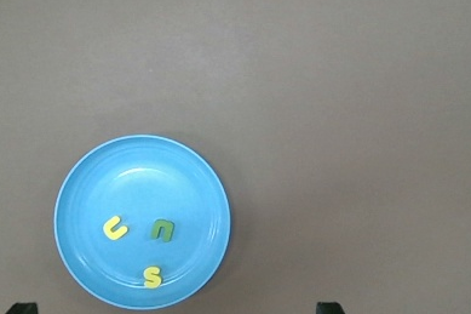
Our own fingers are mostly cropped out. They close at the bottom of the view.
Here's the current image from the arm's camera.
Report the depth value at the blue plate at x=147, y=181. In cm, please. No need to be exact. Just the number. 55
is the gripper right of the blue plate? yes
